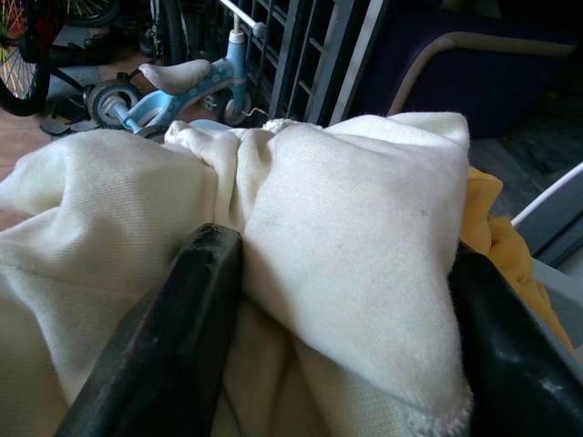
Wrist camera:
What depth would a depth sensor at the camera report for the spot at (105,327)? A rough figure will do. 75 millimetres from the camera.
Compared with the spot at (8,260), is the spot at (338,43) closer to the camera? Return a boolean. false
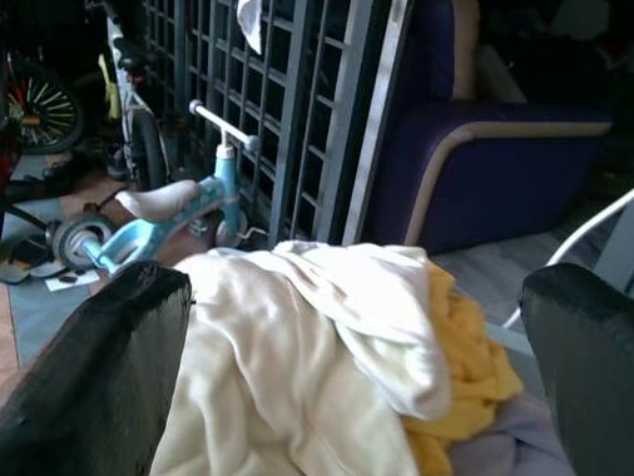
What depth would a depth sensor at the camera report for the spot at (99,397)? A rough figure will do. 63 millimetres from the camera.
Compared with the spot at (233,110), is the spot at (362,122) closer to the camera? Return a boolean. true
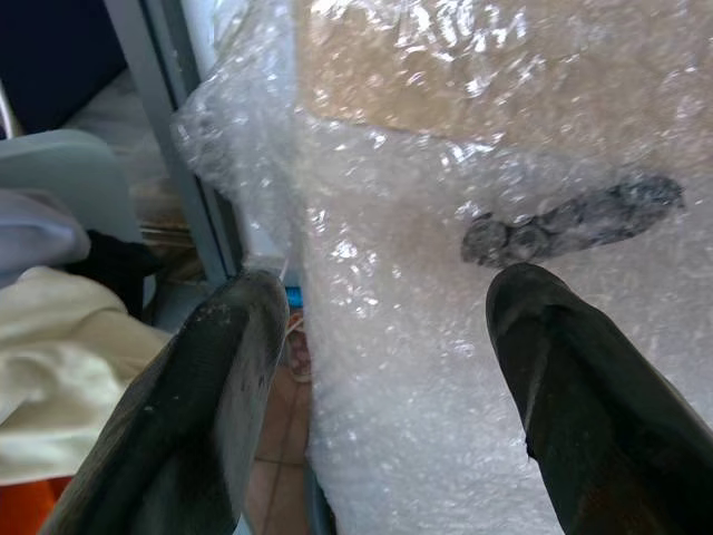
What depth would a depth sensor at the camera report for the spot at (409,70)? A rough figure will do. 116 millimetres from the camera.
